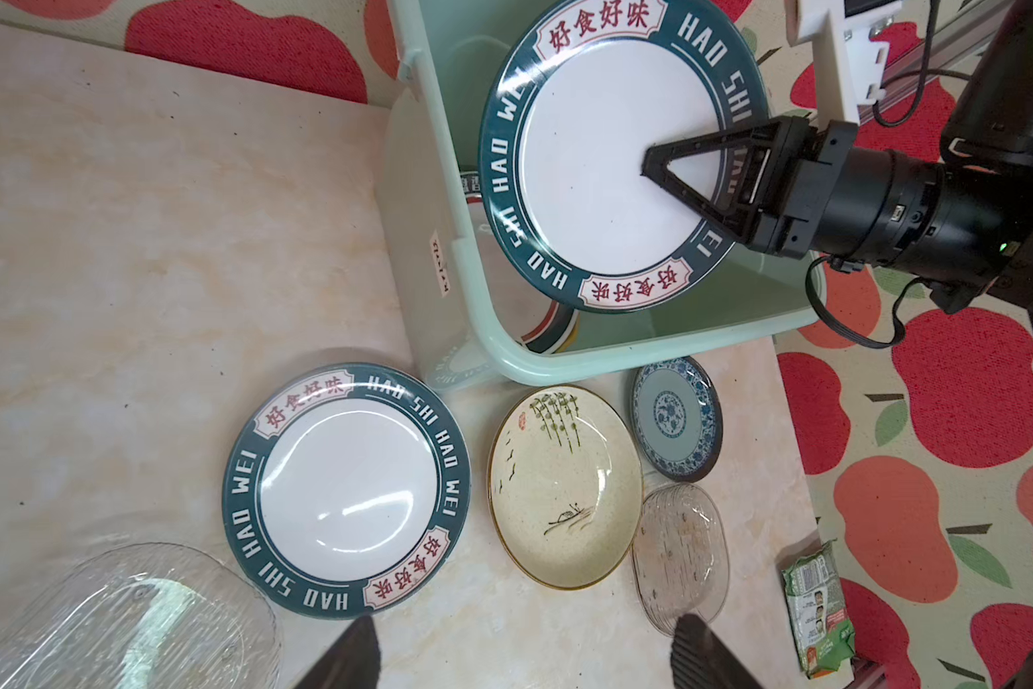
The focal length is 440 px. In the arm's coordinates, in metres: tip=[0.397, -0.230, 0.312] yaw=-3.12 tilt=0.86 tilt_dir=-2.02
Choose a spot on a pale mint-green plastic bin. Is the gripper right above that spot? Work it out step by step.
Pale mint-green plastic bin: pixel (460, 31)
Where the gripper would land: (345, 549)
Gap right in the image ~ 0.024 m
Gap up in the image ~ 0.323 m
Image right, in the arm's axes = (cos(yaw), sin(yaw)) = (cos(-3.12), sin(-3.12)) = (-1.000, -0.022)
Image up, in the arm's axes = (-sin(yaw), cos(yaw)) = (0.022, -1.000)
Move = gap right * image right + gap up * image up = 0.024 * (-1.000, -0.022) + 0.323 * (0.022, -1.000) = (-0.017, -0.324) m
New position = tip + move = (0.397, -0.230) + (-0.017, -0.324) = (0.380, -0.554) m
Distance to move = sqrt((-0.017)**2 + (-0.324)**2) = 0.324 m
Lined up (within 0.02 m)? 0.324 >= 0.02, so no
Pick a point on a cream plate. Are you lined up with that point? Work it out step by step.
Cream plate: pixel (566, 481)
Where the gripper would land: (345, 549)
Gap right in the image ~ 0.206 m
Gap up in the image ~ 0.053 m
Image right, in the arm's axes = (cos(yaw), sin(yaw)) = (cos(-3.12), sin(-3.12)) = (-1.000, -0.022)
Image up, in the arm's axes = (-sin(yaw), cos(yaw)) = (0.022, -1.000)
Move = gap right * image right + gap up * image up = 0.206 * (-1.000, -0.022) + 0.053 * (0.022, -1.000) = (-0.205, -0.058) m
New position = tip + move = (0.397, -0.230) + (-0.205, -0.058) = (0.192, -0.288) m
Distance to move = sqrt((-0.205)**2 + (-0.058)**2) = 0.213 m
Lined up (within 0.02 m)? 0.213 >= 0.02, so no
